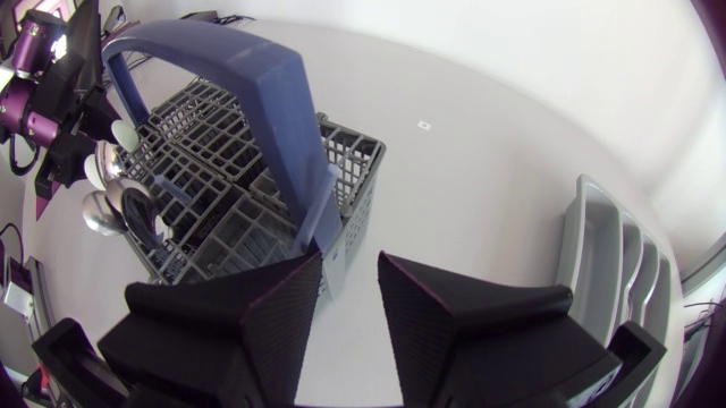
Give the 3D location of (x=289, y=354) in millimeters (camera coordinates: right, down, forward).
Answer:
(-19, 50, 65)

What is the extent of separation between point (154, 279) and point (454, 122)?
1.323 feet

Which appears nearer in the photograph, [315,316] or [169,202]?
[169,202]

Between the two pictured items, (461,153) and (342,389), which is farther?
(461,153)

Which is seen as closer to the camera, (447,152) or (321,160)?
(321,160)

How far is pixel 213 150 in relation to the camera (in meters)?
0.163

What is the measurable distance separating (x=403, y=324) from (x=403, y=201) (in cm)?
21.4

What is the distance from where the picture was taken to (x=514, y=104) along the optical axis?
0.419m

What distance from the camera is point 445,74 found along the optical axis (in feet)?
1.513

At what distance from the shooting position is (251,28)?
2.090 ft

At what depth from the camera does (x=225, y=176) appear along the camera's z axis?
0.145 m

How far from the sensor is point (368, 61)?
1.560 ft

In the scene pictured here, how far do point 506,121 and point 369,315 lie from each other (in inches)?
15.05

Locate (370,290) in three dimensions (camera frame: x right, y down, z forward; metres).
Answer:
(0.016, 0.091, 0.223)

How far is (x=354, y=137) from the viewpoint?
164 millimetres

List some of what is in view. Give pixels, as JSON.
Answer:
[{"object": "tray", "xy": [607, 243]}]

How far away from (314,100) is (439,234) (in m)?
0.276

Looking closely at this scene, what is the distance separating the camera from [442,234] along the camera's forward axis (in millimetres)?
257
